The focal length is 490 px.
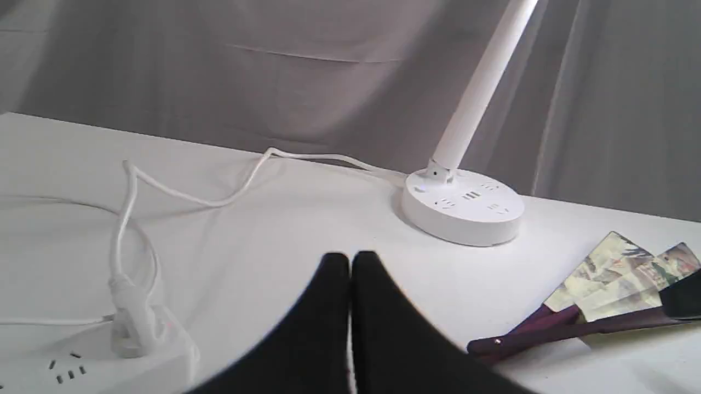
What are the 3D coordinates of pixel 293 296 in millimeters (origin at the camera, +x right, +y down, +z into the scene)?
(-46, 117, 449)

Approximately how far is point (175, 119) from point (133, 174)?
1.26 metres

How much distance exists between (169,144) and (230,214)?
22.6 cm

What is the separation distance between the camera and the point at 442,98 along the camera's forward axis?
1.46 meters

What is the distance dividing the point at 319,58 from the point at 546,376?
121.4 centimetres

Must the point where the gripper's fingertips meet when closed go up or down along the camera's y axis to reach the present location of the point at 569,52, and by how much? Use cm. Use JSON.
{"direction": "up", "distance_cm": 33.0}

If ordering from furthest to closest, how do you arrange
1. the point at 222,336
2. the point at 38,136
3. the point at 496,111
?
the point at 496,111
the point at 38,136
the point at 222,336

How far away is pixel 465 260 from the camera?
539mm

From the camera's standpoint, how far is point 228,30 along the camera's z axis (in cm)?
147.9

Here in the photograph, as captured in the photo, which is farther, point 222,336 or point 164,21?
point 164,21

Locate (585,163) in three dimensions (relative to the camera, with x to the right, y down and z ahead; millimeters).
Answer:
(654, -12, 1349)

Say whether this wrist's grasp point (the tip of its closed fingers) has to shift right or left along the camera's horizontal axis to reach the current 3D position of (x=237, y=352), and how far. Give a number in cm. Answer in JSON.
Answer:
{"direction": "left", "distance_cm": 8.4}

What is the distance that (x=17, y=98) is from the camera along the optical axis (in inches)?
63.38

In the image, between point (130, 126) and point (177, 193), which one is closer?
point (177, 193)

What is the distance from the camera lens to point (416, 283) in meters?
0.49

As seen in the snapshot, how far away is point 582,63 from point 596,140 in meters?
0.21

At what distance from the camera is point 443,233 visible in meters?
0.57

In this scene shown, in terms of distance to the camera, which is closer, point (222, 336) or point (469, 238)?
point (222, 336)

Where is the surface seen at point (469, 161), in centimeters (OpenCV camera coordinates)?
(36.7, -2.1, 145.4)

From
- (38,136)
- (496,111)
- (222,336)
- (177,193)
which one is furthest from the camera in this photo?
(496,111)

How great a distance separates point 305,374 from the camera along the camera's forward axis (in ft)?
0.21

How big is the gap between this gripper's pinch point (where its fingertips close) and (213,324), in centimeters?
31.9

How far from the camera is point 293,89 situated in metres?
1.52

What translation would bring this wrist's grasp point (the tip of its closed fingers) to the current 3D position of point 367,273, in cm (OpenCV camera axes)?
(0.3, -0.8, -1.9)

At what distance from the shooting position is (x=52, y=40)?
154.3cm

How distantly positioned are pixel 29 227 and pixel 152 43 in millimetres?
1146

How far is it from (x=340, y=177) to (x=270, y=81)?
2.925ft
